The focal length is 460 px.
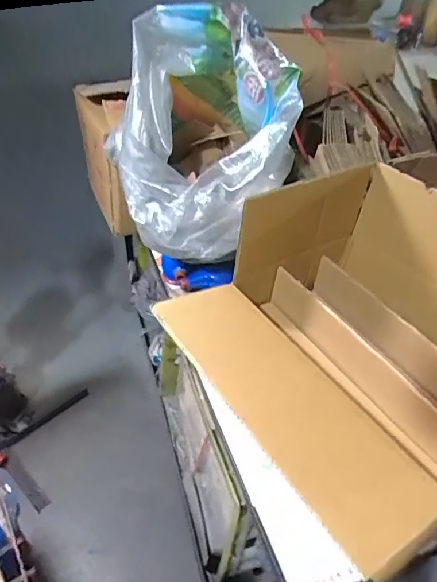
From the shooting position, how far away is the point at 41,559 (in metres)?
1.120

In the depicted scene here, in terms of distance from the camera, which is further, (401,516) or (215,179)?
(215,179)

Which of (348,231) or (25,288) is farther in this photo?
(25,288)

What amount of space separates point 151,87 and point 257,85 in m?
0.208

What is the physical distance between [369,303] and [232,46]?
517 mm

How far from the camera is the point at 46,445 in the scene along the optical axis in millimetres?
1323

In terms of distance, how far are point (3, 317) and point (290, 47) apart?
1426mm

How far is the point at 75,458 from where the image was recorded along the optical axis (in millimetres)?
1315

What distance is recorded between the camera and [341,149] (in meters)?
0.788

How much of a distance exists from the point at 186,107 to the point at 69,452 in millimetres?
999

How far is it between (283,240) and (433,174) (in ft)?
1.159

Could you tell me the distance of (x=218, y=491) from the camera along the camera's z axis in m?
1.010

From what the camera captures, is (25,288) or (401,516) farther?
(25,288)

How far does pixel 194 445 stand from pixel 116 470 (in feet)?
1.094

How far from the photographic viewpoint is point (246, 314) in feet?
2.089

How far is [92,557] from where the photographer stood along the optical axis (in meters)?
1.145

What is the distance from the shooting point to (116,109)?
3.509 ft

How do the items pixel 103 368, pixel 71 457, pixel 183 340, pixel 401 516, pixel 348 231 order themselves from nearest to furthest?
pixel 401 516
pixel 183 340
pixel 348 231
pixel 71 457
pixel 103 368

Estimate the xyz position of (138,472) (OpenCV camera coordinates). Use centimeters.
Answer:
(-23.1, 52.6, 131.8)

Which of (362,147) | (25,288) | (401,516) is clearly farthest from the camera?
(25,288)

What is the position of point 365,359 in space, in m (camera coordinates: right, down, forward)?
(0.209, 0.098, 0.650)

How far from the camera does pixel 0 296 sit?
70.34 inches

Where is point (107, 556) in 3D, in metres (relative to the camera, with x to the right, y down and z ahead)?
(-0.283, 0.674, 1.152)
